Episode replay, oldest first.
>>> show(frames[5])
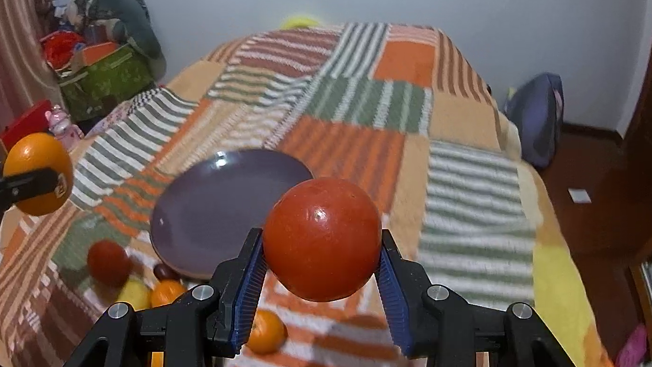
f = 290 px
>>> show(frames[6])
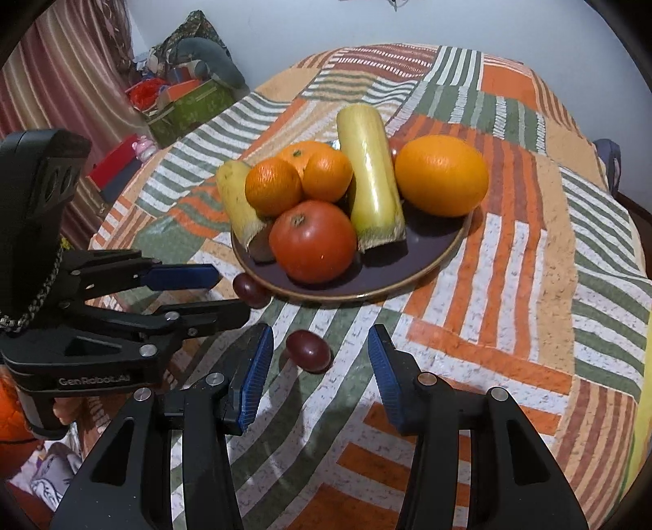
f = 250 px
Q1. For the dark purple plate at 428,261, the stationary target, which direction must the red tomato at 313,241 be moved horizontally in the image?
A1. right

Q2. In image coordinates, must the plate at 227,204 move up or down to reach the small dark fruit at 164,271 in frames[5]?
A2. down

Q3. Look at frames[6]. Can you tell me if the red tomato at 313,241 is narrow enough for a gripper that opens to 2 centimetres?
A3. no

